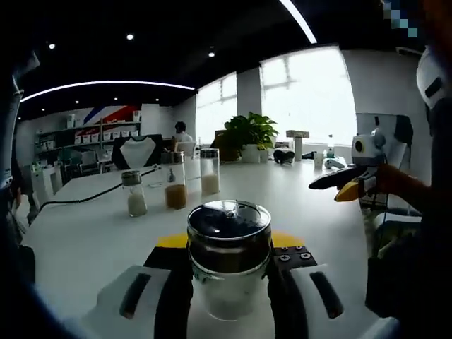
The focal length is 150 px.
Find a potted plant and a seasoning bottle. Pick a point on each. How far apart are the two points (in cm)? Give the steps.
Potted plant: pixel (247, 135), depth ≈ 98.6 cm
Seasoning bottle: pixel (209, 160), depth ≈ 38.6 cm
Difference across the image ≈ 26.0 cm
Depth difference = 98.6 - 38.6 = 60.0 cm
Total distance = √(difference across the image² + depth difference²) = √(26.0² + 60.0²) = 65.4 cm
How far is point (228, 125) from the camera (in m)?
1.048
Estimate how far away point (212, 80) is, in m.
3.406
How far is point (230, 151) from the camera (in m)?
1.117
